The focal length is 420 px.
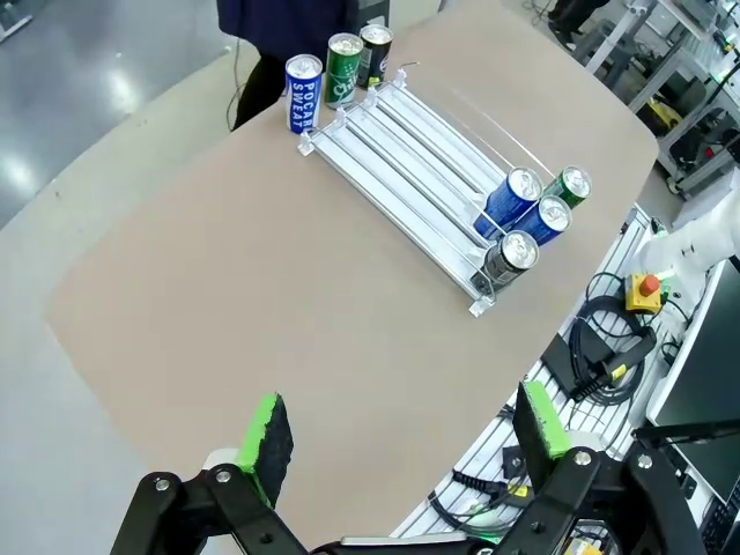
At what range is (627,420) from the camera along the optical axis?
2.429 feet

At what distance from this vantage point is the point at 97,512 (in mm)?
1103

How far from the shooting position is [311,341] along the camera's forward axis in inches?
21.84

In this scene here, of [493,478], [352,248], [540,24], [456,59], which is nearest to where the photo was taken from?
[352,248]

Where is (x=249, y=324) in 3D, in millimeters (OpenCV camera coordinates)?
(-161, 57, 548)

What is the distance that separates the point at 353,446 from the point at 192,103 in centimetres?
168.6

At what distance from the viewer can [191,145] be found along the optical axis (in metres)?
1.571

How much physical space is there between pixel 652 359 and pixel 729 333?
0.921 feet

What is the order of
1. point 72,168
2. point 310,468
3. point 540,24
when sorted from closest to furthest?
point 310,468 < point 72,168 < point 540,24

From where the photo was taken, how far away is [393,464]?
1.712 feet

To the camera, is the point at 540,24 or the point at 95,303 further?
the point at 540,24

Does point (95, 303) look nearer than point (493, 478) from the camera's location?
Yes

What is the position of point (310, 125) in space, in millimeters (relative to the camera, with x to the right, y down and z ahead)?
(-93, -249, 633)

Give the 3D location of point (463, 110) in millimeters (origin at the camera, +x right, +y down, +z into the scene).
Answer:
(173, -316, 716)

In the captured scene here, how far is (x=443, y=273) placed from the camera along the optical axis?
613mm

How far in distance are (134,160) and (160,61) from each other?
23.52 inches

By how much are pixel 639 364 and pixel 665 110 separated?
6.621 feet

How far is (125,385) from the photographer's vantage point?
49.5 centimetres

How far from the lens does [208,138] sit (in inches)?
62.76

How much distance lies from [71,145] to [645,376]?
224.7cm

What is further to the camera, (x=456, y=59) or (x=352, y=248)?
(x=456, y=59)

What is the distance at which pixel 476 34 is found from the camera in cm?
80.3

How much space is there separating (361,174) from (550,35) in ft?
7.972
